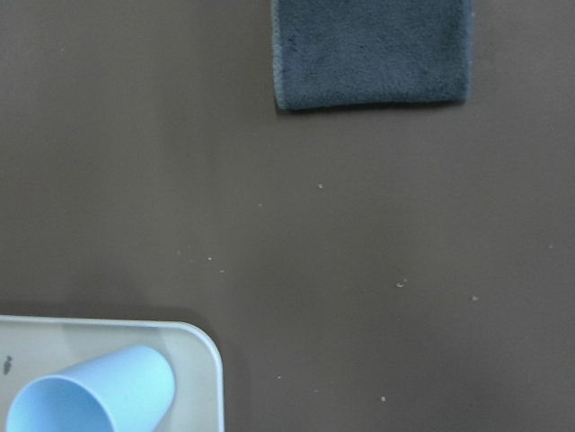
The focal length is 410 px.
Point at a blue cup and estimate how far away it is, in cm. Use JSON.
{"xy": [120, 391], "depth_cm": 25.8}
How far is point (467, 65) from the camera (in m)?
0.27
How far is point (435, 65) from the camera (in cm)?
27.1
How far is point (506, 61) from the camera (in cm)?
26.3
